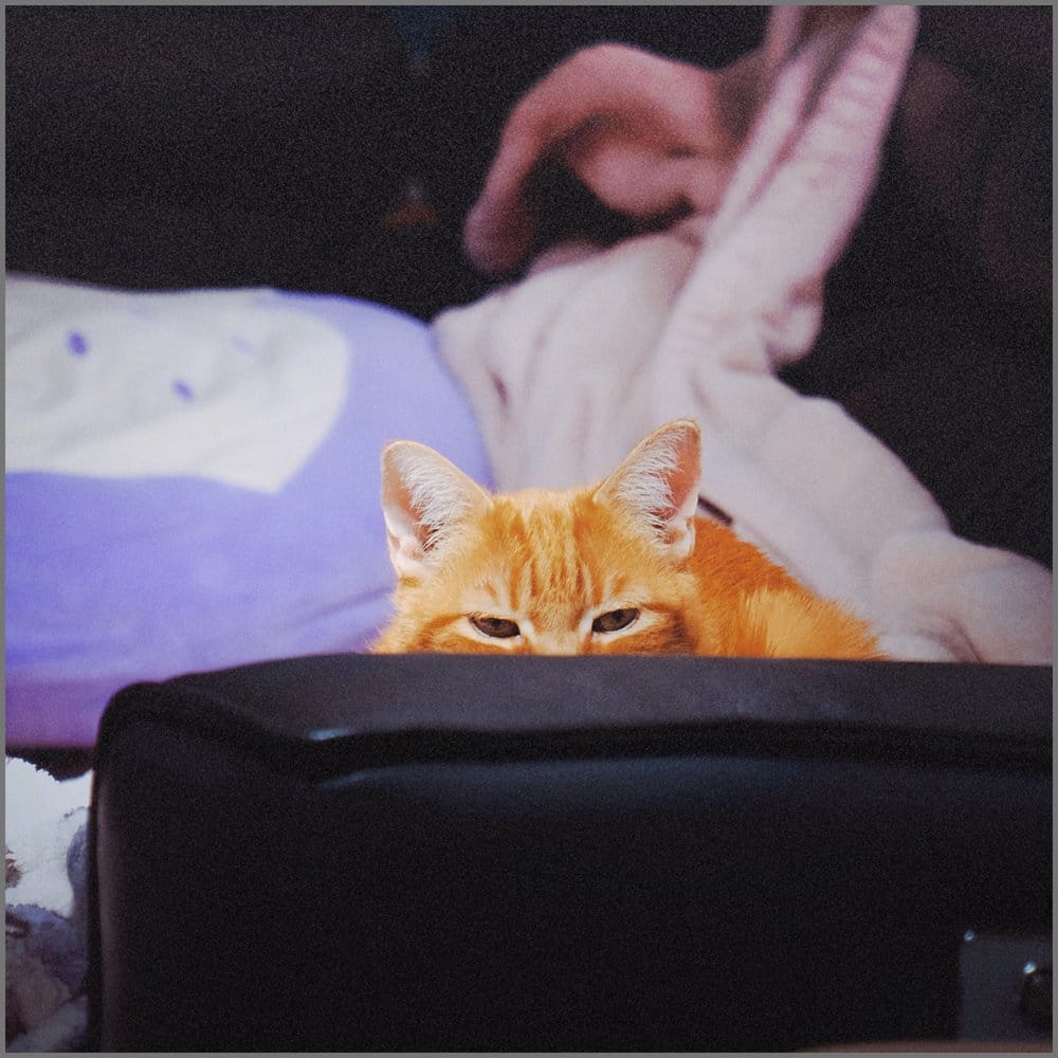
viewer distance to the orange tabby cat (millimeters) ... 567
